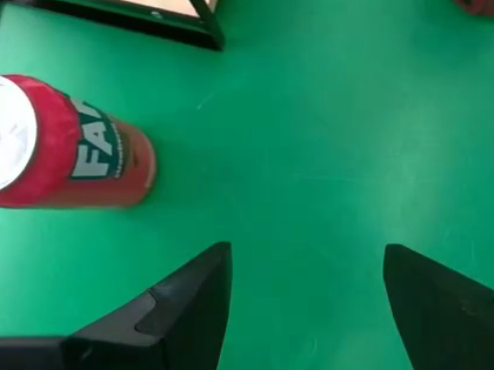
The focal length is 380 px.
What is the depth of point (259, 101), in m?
0.276
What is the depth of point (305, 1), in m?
0.277
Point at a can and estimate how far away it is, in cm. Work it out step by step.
Location: (28, 149)
Opposite edges: (39, 80), (39, 207)
Size in pixels = 207 - 80 = 127 px
Physical size: about 5.9 cm
Distance = focal length * physical size / size in pixels = 380 * 5.9 / 127 = 17.7 cm
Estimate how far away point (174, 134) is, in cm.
28.2
